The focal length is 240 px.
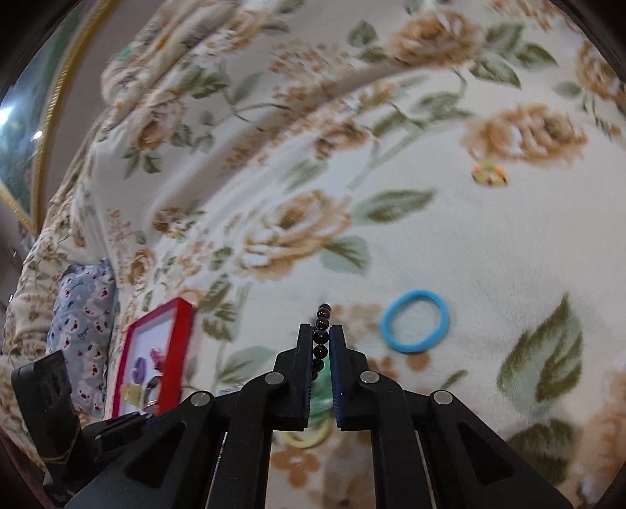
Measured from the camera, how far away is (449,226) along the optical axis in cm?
14.9

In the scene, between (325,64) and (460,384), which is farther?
(325,64)

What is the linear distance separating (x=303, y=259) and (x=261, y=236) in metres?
0.089

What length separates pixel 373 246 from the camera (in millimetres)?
181

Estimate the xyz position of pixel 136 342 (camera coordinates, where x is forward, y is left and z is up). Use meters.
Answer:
(0.359, 0.357, -0.144)

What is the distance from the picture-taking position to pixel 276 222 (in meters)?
0.278

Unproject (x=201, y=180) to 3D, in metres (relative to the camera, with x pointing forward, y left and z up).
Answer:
(0.447, 0.248, 0.187)

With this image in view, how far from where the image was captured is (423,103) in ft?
0.802

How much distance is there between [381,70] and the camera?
11.38 inches

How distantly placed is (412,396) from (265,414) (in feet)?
0.162

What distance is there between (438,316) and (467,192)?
0.101 meters

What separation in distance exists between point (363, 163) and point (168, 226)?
49.2cm

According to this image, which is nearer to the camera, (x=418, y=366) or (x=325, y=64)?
(x=418, y=366)

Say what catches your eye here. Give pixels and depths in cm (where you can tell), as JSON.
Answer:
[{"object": "small multicoloured bead ring", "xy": [489, 174]}, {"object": "black bead bracelet", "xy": [323, 313]}, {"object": "blue hair tie", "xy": [416, 321]}, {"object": "red-rimmed white box", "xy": [178, 333], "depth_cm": 26.6}, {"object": "blue patterned cushion", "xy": [84, 313]}]

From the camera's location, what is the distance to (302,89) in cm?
33.4

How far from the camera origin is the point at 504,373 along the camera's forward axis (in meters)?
0.086

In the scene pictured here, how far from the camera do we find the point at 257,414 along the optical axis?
6.1 cm

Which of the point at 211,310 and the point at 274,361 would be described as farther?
the point at 211,310
